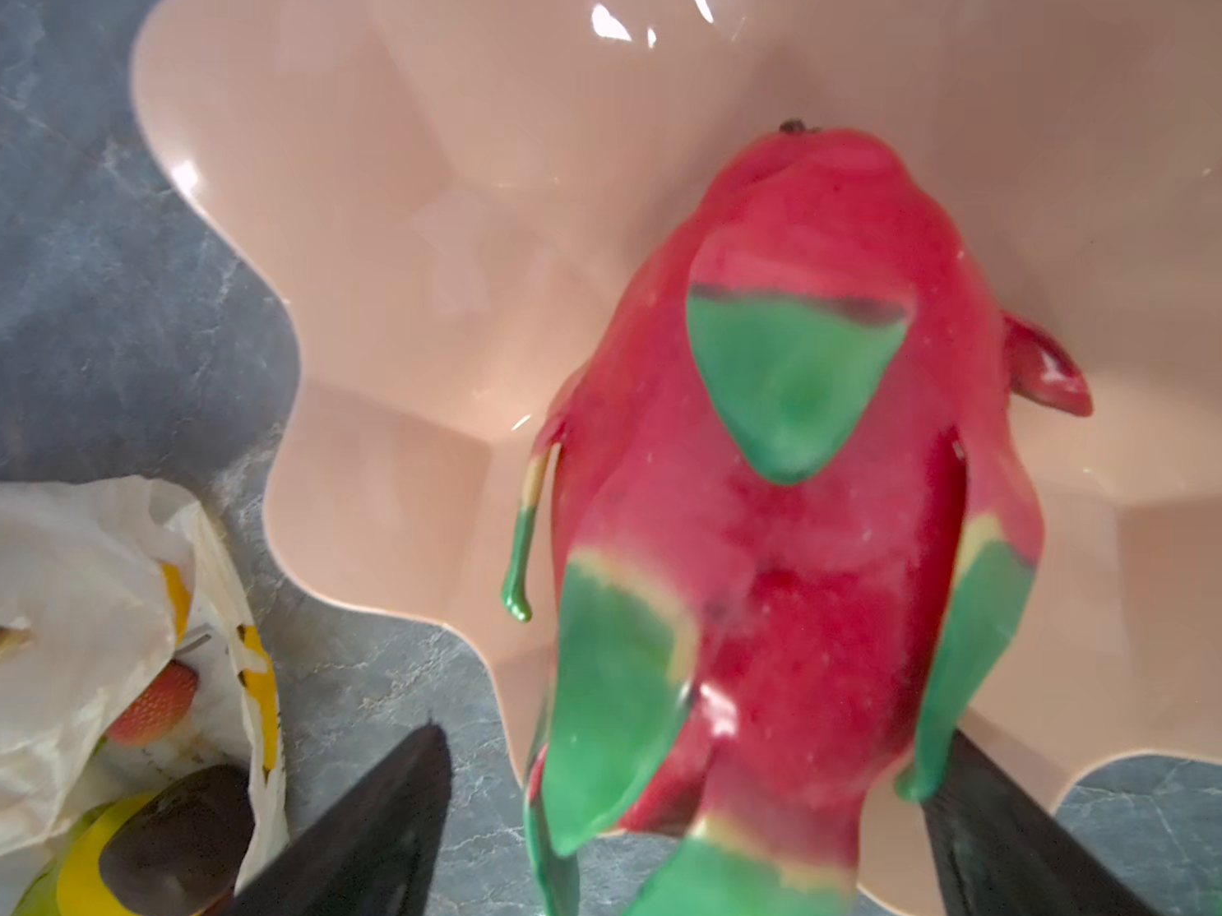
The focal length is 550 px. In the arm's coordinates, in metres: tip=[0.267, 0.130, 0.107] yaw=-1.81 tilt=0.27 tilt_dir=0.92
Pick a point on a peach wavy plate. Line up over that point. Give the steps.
Peach wavy plate: pixel (1182, 139)
Going straight down, the gripper lands at: (677, 759)
Gap right in the picture ≈ 0.085 m
Gap up in the picture ≈ 0.095 m
Picture right, in the arm's axes = (cos(yaw), sin(yaw)) = (cos(-1.81), sin(-1.81)) = (-0.237, -0.972)
Picture up, in the arm's axes = (-sin(yaw), cos(yaw)) = (0.972, -0.237)
Move = gap right * picture right + gap up * picture up = 0.085 * (-0.237, -0.972) + 0.095 * (0.972, -0.237) = (0.072, -0.105) m
Target = tip + move = (0.267, 0.130) + (0.072, -0.105) = (0.339, 0.025) m
Length of the move = sqrt(0.072^2 + (-0.105)^2) = 0.127 m
Lined up before moving (within 0.02 m)? 0.127 >= 0.02, so no
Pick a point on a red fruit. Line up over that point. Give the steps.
Red fruit: pixel (157, 711)
Going straight down, the gripper lands at: (677, 759)
Gap right in the picture ≈ -0.279 m
Gap up in the picture ≈ -0.127 m (as if seen from straight overhead; perspective puts the point's pixel above the landing spot)
Picture right, in the arm's axes = (cos(yaw), sin(yaw)) = (cos(-1.81), sin(-1.81)) = (-0.237, -0.972)
Picture up, in the arm's axes = (-sin(yaw), cos(yaw)) = (0.972, -0.237)
Move = gap right * picture right + gap up * picture up = -0.279 * (-0.237, -0.972) + (-0.127) * (0.972, -0.237) = (-0.057, 0.301) m
Target = tip + move = (0.267, 0.130) + (-0.057, 0.301) = (0.210, 0.431) m
Length of the move = sqrt((-0.057)^2 + 0.301^2) = 0.306 m
Lined up before moving (within 0.02 m)? 0.306 >= 0.02, so no
